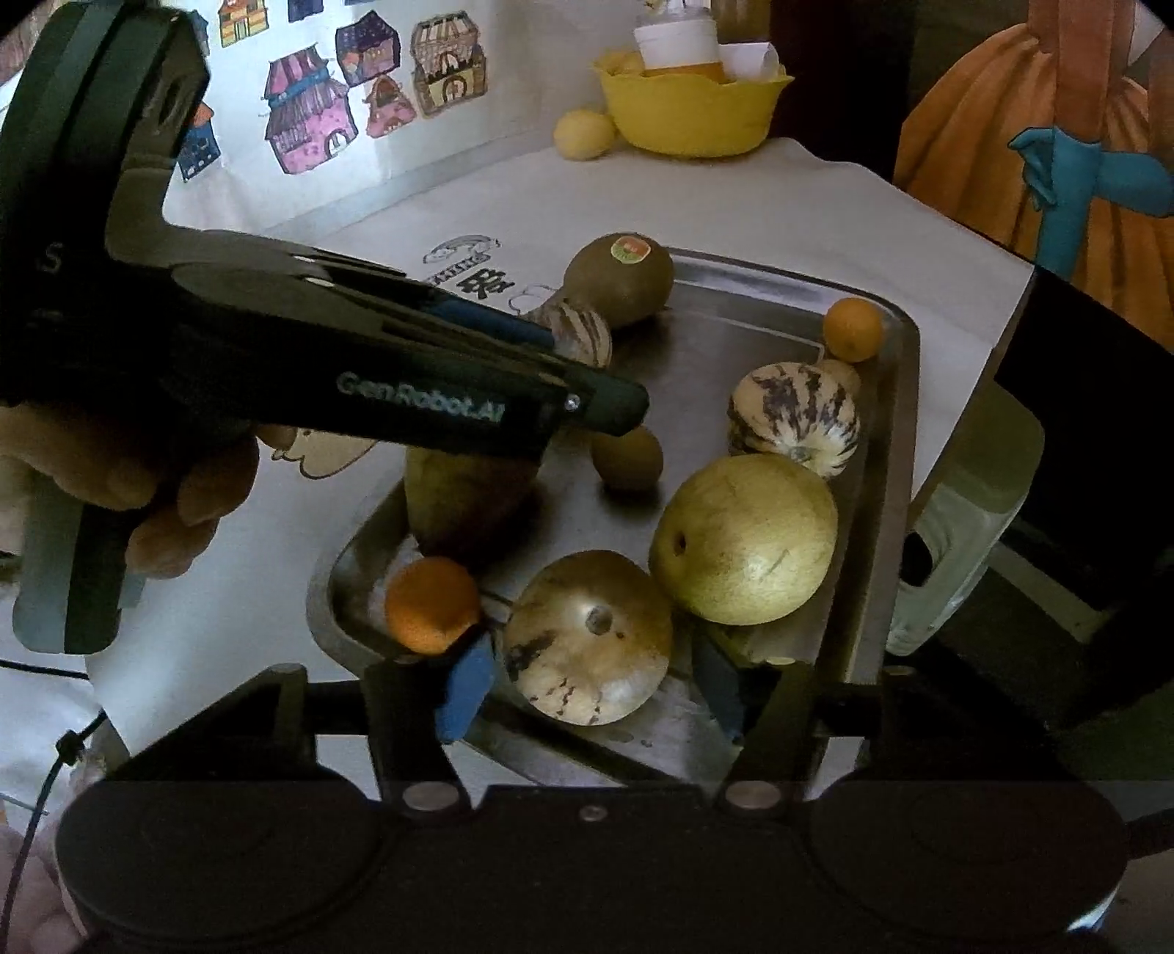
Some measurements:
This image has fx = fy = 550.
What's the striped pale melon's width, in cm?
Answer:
Approx. 4.7 centimeters.
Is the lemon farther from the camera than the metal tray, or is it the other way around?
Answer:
The lemon.
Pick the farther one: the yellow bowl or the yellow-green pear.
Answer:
The yellow bowl.
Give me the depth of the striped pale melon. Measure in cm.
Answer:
Approx. 14.2 centimeters.
